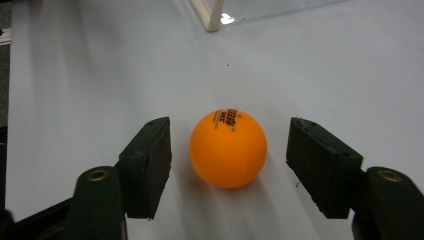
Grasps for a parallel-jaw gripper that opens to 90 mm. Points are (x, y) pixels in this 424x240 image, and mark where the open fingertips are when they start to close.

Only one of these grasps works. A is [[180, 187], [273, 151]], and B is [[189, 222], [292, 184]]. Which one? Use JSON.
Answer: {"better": "A", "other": "slips"}

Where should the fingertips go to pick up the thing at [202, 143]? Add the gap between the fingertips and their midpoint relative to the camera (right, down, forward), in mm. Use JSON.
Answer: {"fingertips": [[173, 139], [277, 177]], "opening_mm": 61, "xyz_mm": [7, 21, 121]}

